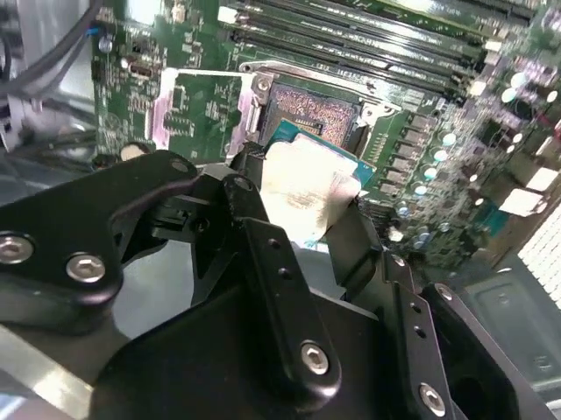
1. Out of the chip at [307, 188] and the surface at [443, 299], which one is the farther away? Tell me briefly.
Looks like the chip at [307, 188].
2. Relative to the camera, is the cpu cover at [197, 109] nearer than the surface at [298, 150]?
no
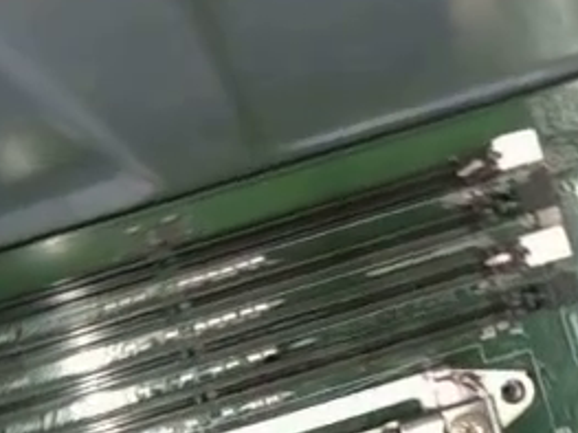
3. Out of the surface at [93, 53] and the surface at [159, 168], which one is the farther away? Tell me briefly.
Looks like the surface at [159, 168].
